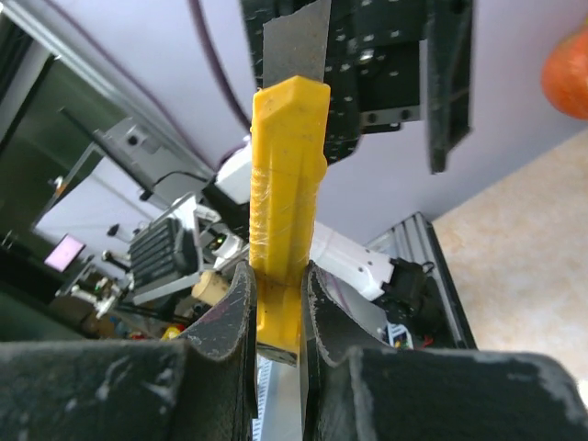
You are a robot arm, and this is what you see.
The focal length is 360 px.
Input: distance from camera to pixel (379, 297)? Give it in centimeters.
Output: Approx. 56 centimeters.
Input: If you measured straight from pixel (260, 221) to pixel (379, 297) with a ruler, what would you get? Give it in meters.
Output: Approx. 0.47 meters.
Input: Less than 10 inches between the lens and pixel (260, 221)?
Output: Yes.
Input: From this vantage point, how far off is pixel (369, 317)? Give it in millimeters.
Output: Approx. 750 millimeters.
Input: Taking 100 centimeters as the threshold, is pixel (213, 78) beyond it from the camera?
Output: No.
